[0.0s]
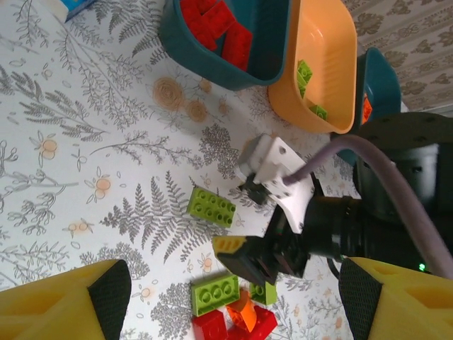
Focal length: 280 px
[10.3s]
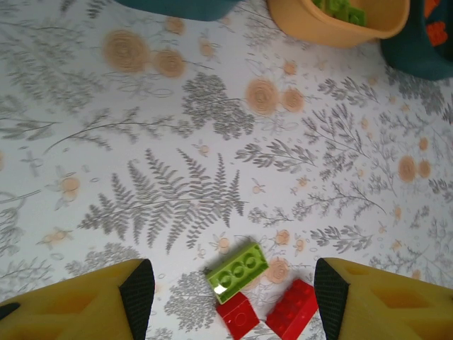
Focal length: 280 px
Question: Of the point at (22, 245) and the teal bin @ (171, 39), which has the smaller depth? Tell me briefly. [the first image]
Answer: Pretty sure it's the point at (22, 245).

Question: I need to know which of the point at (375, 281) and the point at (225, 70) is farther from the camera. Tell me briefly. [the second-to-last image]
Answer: The point at (225, 70) is farther.

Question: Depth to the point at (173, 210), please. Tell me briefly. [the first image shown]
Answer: The depth is 317 mm.

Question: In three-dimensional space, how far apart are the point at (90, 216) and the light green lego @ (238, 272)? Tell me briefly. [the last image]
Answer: My estimate is 154 mm.

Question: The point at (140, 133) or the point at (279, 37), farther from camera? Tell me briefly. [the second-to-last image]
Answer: the point at (279, 37)

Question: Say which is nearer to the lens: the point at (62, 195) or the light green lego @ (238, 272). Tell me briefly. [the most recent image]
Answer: the point at (62, 195)

